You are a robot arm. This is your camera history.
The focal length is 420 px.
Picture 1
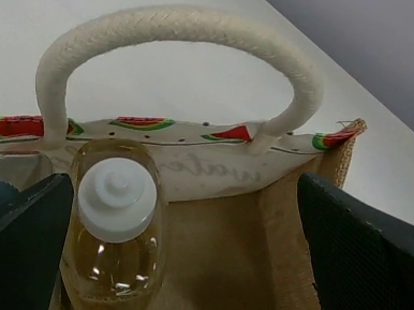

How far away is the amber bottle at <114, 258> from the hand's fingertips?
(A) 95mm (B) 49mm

B

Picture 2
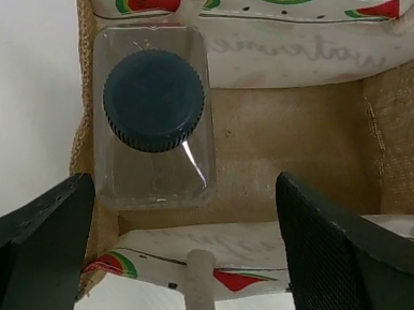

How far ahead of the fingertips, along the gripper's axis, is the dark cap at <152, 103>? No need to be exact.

18mm

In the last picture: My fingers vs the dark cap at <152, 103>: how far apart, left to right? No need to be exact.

10mm to the left

